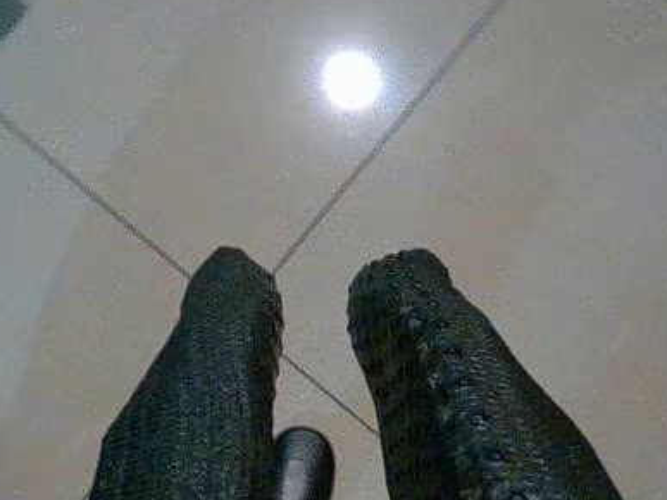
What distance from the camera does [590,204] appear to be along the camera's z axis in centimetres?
73.8

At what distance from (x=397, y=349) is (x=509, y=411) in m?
0.017

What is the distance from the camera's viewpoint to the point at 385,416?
0.079 m

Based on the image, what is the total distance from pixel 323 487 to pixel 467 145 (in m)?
0.367

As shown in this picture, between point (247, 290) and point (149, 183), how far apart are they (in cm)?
63.1

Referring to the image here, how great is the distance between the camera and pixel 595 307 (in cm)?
72.4

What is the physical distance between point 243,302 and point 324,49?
26.77 inches

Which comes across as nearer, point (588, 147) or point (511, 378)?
point (511, 378)

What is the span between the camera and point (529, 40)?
2.473 feet

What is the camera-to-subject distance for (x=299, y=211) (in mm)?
704

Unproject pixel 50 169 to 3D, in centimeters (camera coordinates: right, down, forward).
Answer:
(-28.7, -8.1, 68.6)

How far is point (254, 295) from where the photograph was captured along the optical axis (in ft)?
0.306

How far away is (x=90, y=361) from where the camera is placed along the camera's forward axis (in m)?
0.665

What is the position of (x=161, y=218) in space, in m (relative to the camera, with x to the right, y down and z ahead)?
(-0.174, -0.032, 0.692)

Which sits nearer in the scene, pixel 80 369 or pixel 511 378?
pixel 511 378

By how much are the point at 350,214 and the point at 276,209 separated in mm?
75

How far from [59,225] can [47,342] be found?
0.116 m

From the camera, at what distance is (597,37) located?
2.493ft

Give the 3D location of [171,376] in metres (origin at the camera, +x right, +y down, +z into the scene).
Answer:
(-0.016, 0.013, 0.069)

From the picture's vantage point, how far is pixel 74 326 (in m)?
0.667
